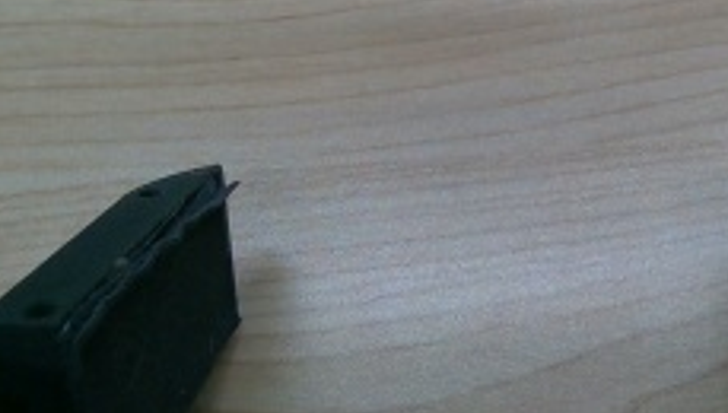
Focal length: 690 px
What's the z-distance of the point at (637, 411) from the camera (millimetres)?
91 mm
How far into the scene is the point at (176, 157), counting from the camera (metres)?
0.12 m
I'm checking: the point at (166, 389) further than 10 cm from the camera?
Nope
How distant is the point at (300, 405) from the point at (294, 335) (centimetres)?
1 cm
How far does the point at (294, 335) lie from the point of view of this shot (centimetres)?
10 cm
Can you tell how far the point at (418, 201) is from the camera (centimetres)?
11 cm
